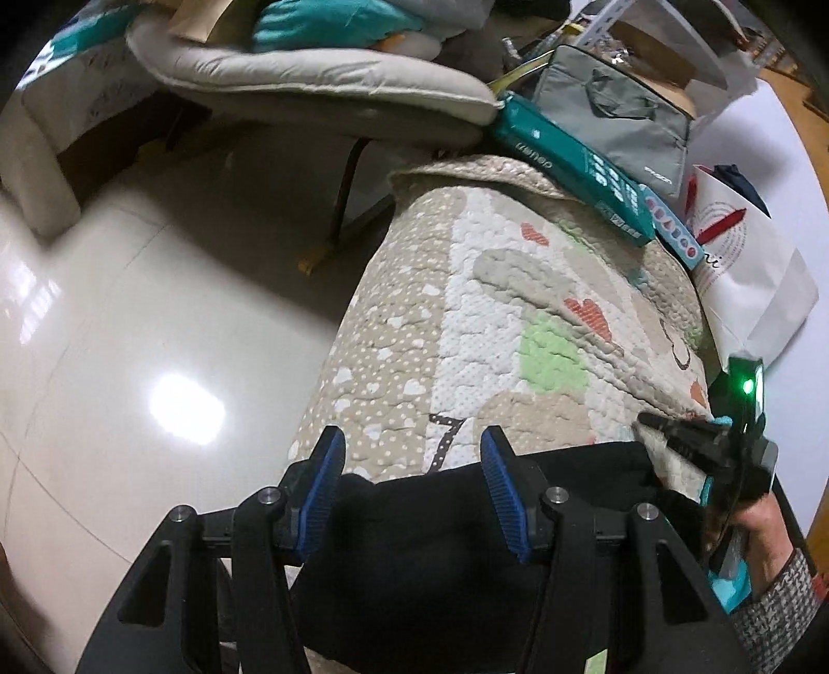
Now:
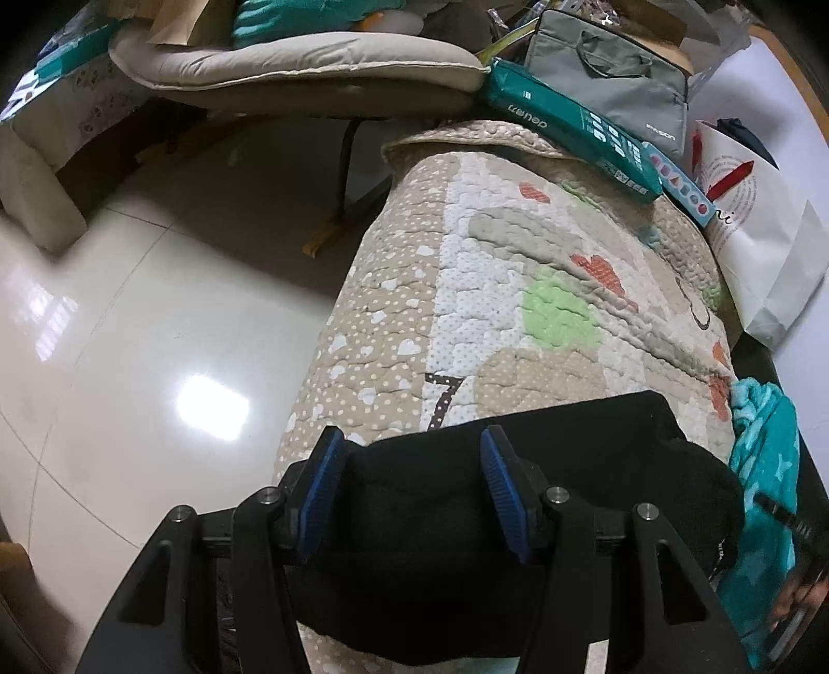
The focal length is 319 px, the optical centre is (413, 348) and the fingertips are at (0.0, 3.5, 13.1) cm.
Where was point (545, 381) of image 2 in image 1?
[537, 423]
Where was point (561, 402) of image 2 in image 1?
[550, 443]
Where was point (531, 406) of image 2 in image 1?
[523, 446]
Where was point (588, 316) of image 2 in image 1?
[578, 360]
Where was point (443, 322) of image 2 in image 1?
[447, 364]
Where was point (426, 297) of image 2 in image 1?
[431, 338]
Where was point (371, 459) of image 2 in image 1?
[375, 491]
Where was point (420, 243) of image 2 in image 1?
[426, 282]
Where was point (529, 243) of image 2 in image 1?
[527, 287]
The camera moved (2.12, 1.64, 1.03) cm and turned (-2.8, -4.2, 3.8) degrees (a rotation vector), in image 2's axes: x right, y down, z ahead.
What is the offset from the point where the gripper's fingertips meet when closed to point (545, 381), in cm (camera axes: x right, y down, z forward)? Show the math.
Same point in image 1: (537, 423)
Lens distortion: small
Corrected for the turn = (537, 423) rotated by (2.8, 4.2, -3.8) degrees = (568, 400)
Shift in x = 568 - 545 = 23 px
Pixels from centre = 568 - 413 = 155 px
Depth = (focal length · move right - pixels from centre · move ahead) / shift = (319 · 2.12 - 155 · 1.03) / 23 = (676.28 - 159.65) / 23 = 516.63 / 23 = 22.5 cm
Right of the camera ≈ 9.9 cm
Down from the camera ≈ 2.5 cm
From the fingertips = (right, down, depth) - fingertips = (9.9, 2.5, 22.5) - (0.0, 3.5, 13.1) = (9.9, -1.0, 9.4) cm
Between the fingers? no
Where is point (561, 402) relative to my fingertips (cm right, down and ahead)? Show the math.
Same point in image 1: (550, 443)
Lens distortion: too large to triangulate
Estimated depth ≈ 21.2 cm
Right of the camera ≈ 10.7 cm
Down from the camera ≈ 3.9 cm
From the fingertips = (right, down, depth) - fingertips = (10.7, 3.9, 21.2) - (0.0, 3.5, 13.1) = (10.7, 0.4, 8.1) cm
Between the fingers? no
